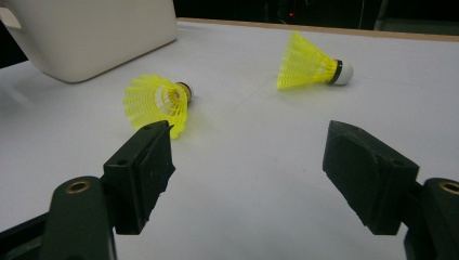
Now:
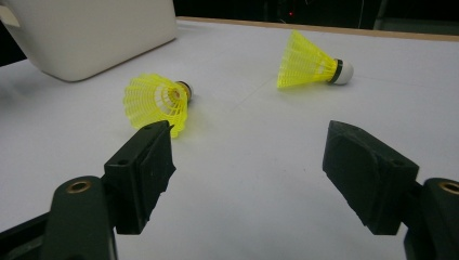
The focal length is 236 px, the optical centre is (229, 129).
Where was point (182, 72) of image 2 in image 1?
[182, 73]
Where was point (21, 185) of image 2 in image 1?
[21, 186]
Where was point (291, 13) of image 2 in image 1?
[292, 14]
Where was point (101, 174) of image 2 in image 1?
[100, 175]
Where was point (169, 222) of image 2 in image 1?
[169, 222]
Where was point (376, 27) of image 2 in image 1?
[376, 28]
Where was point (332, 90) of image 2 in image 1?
[332, 90]
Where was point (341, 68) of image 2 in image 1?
[341, 69]
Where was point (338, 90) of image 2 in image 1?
[338, 90]
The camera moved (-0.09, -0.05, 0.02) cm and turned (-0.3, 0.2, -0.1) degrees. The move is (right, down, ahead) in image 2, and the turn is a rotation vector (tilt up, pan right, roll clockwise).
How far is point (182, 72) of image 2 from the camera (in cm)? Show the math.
In image 1: (182, 73)
Lens distortion: small
Without the rotation = (182, 73) rotated by (0.3, -0.2, 0.1) degrees = (181, 72)
Shift in x = 181 - 182 = -1 px, too small to triangulate
Estimated depth ≈ 35.1 cm
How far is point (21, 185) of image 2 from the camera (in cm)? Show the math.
In image 1: (21, 186)
Lens distortion: small
Without the rotation = (21, 186) rotated by (0.3, -0.2, 0.1) degrees = (20, 185)
Shift in x = 20 - 21 = -1 px, too small to triangulate
Estimated depth ≈ 19.9 cm
